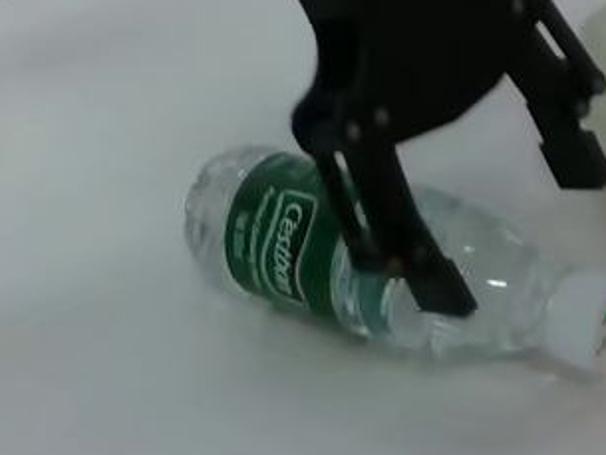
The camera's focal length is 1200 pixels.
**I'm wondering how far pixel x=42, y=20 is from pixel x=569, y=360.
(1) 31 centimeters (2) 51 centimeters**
2

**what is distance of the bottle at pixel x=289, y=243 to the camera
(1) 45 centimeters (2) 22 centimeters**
1

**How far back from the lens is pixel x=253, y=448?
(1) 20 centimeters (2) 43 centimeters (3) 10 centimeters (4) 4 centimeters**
2

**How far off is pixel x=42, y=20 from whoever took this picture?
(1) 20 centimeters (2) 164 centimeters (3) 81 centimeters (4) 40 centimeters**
3

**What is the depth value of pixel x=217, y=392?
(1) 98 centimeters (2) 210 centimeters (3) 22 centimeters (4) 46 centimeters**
4

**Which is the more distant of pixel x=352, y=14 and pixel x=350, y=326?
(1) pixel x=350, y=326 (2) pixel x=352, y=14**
1

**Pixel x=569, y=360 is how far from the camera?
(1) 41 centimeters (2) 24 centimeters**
1

